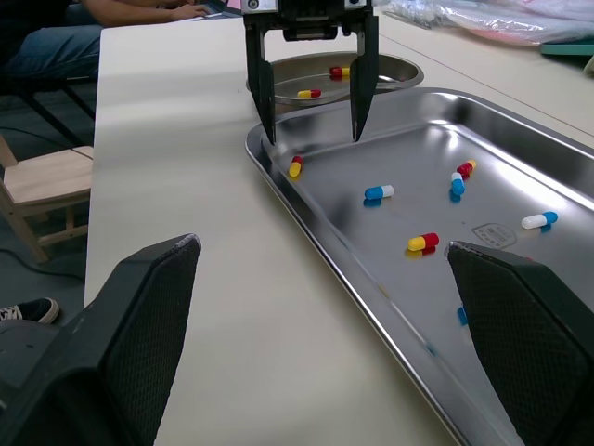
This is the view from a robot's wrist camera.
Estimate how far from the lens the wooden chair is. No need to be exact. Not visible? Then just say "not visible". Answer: approximately 41 inches
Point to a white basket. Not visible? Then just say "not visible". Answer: not visible
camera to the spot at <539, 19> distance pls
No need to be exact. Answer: approximately 20 inches
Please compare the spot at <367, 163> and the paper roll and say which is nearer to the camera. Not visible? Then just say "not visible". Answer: not visible
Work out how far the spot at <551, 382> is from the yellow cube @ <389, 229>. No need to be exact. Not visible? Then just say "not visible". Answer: not visible
